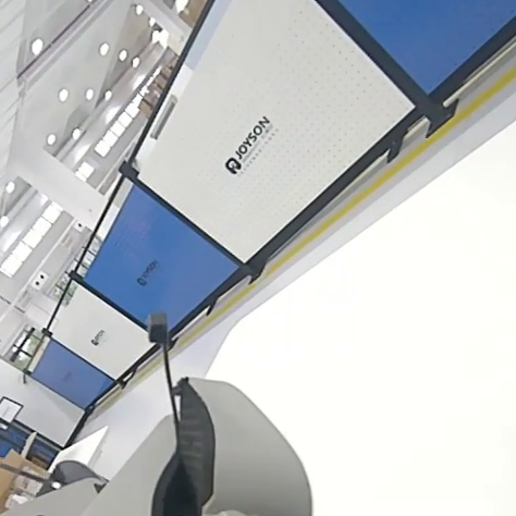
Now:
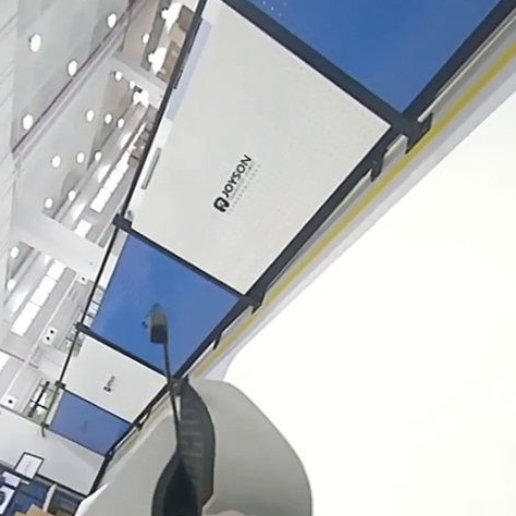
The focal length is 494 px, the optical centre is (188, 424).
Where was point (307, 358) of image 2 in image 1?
[308, 336]
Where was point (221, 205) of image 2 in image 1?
[233, 166]
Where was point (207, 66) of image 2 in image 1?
[236, 14]
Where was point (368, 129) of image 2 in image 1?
[392, 106]
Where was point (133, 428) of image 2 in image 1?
[116, 385]
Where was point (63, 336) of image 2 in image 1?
[53, 283]
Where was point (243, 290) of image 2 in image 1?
[244, 258]
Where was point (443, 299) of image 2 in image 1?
[452, 295]
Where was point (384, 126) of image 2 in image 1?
[409, 106]
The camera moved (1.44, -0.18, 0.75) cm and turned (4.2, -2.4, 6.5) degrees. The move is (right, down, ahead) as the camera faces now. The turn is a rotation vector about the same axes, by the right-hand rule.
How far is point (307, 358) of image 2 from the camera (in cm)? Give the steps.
Match in image 1: (308, 336)
Lens distortion: small
Corrected for the turn = (308, 336) rotated by (-4.2, 2.4, -6.5) degrees = (320, 358)
Disparity in x = 320 - 307 = 13 px
Pixels from centre = 320 - 188 = 132 px
Depth = (focal length · move right - pixels from centre · move ahead) / disparity = (494 · 1.44 - 132 · 0.75) / 13 = (711.36 - 99) / 13 = 612.36 / 13 = 47.1 cm
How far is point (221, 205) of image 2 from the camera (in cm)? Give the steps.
Match in image 1: (233, 166)
Lens distortion: small
Corrected for the turn = (233, 166) rotated by (-4.2, 2.4, -6.5) degrees = (225, 205)
Disparity in x = 225 - 221 = 4 px, too small to triangulate
Depth ≈ 281.7 cm
